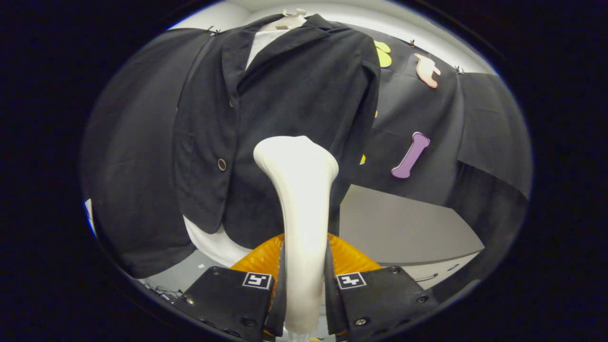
1. Work out whether the steamer at <299, 209> or the spot at pixel <395, 102> is the more distant one.
the spot at pixel <395, 102>
2. I'm trying to figure out how much farther back the spot at pixel <396, 156> is than the spot at pixel <337, 261>. Any idea (cm)?
about 60.6 centimetres
3. Looking at this photo, would you say the spot at pixel <247, 273> is nearer to the camera than the spot at pixel <431, 175>? Write 1 for yes and 0 for no.
1
4. How far away does the black cloth wall at <427, 114> sit from the point where this was shot (cm)?
about 55.0 centimetres
5. Taking depth into account, what's the distance between the spot at pixel <396, 156> and the black cloth wall at <427, 114> (cm)?
about 33.5 centimetres
6. Checking: how far is the spot at pixel <330, 270> from my camera right now (cm)?
about 7.8 centimetres
7. Along the viewing direction, how far away is the spot at pixel <396, 117> (cm)?
about 60.6 centimetres
